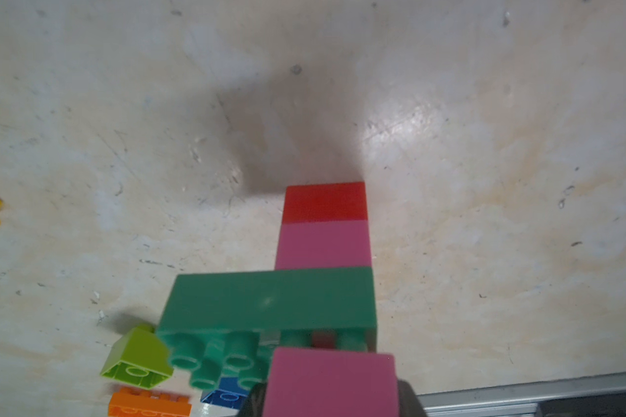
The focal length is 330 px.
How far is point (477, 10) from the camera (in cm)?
9.4
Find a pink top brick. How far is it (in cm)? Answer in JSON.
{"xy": [331, 400], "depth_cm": 7.1}
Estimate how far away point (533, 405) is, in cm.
26.7
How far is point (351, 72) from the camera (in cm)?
10.6
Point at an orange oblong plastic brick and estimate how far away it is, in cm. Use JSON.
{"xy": [134, 404], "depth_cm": 26.9}
